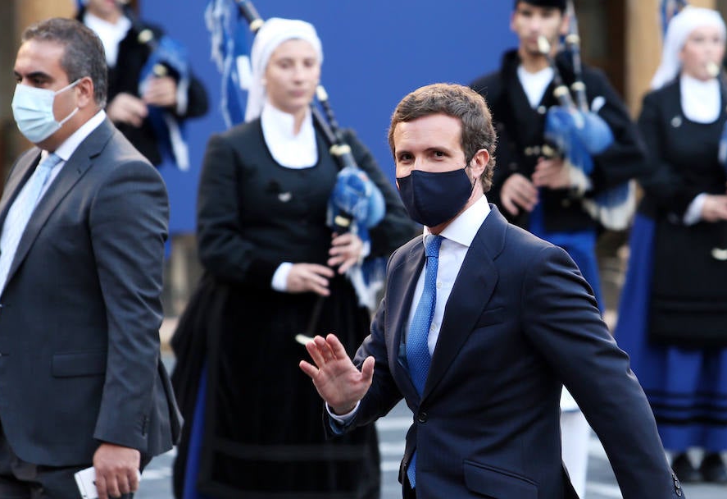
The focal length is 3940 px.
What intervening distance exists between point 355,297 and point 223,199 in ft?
2.04

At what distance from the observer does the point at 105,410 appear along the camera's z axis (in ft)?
30.9

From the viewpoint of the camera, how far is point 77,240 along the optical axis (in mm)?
9628

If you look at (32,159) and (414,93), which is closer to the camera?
(414,93)

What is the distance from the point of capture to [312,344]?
27.5 ft

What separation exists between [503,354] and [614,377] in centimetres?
27

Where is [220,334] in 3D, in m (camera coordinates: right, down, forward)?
(-0.47, 0.28, 13.08)

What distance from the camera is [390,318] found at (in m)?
8.73

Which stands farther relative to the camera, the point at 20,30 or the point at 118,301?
the point at 20,30

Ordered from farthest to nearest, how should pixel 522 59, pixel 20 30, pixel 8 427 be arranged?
pixel 20 30, pixel 522 59, pixel 8 427

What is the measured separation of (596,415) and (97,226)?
187cm

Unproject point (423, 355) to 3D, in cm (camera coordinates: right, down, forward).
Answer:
(13, 23, 847)

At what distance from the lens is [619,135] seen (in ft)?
53.6

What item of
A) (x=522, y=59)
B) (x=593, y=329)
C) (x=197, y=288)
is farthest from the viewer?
(x=522, y=59)

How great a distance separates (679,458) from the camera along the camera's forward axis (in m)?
19.2

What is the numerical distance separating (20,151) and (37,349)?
69.5 ft

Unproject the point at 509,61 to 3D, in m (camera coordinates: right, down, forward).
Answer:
(0.60, -0.78, 16.32)

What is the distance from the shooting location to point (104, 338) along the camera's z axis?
31.8 ft

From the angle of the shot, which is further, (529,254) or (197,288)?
(197,288)

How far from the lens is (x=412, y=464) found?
28.2 ft

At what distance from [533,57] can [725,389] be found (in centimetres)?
307

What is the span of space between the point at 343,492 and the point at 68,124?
328 centimetres

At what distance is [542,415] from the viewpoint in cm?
837
